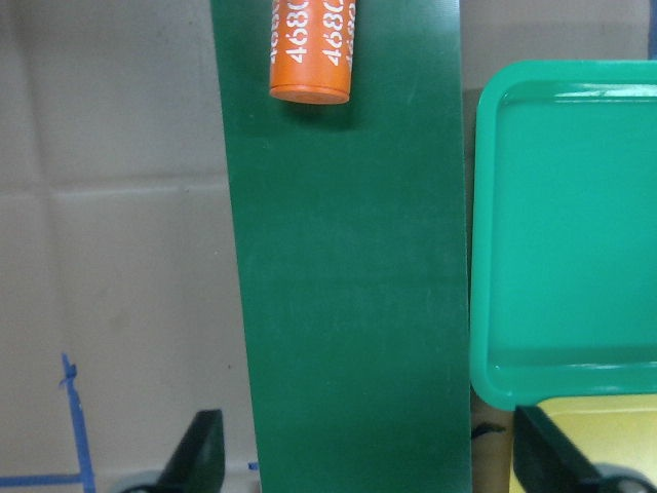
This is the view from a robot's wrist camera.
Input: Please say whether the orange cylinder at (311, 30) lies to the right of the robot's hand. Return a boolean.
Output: false
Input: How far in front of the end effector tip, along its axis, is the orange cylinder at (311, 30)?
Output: around 0.102 m
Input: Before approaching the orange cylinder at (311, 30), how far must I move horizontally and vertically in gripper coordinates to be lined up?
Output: left 0.022 m, then up 0.163 m
